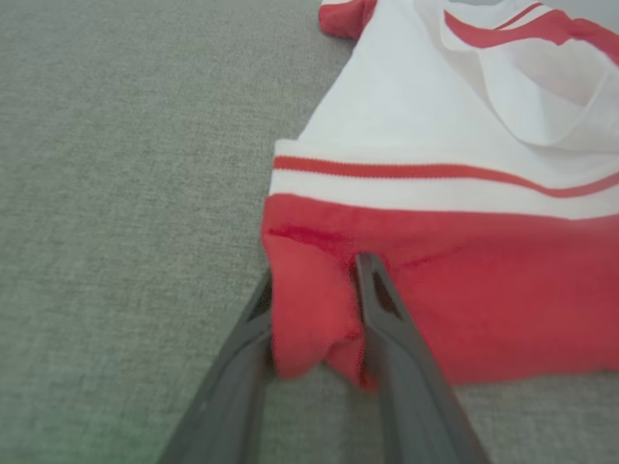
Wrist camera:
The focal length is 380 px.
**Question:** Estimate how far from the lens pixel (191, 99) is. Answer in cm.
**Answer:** It's roughly 15 cm from the lens.

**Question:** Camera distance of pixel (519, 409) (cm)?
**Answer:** 9 cm or so.

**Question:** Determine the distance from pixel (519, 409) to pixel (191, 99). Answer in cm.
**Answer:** ~15 cm

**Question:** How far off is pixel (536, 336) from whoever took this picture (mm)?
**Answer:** Roughly 97 mm.

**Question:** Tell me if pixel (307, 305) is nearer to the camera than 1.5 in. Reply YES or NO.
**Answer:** NO

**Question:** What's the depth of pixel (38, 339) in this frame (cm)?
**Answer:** Pixel (38, 339) sits about 9 cm away.

